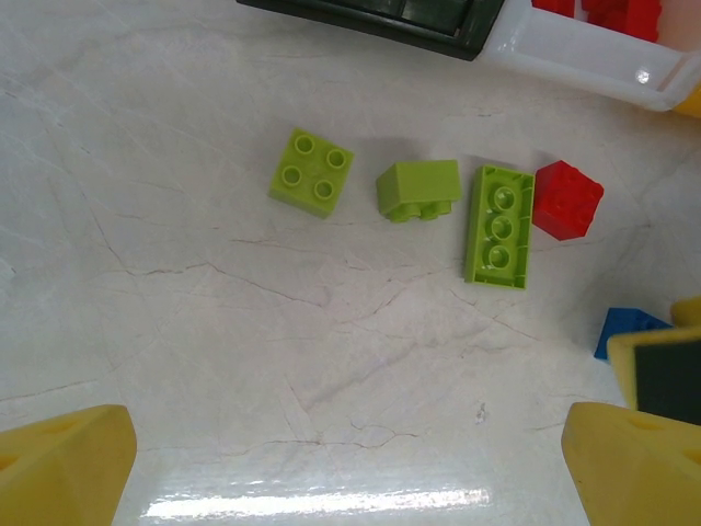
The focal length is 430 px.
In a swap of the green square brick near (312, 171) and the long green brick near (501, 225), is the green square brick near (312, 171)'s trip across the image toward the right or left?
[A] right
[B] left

A

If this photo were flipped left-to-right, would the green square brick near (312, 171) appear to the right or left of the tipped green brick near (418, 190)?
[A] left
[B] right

B

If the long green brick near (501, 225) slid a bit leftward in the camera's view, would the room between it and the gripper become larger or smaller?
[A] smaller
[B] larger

A

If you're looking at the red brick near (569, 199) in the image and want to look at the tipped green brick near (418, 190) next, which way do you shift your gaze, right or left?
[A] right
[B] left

B

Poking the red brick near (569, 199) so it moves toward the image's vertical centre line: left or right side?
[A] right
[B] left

A

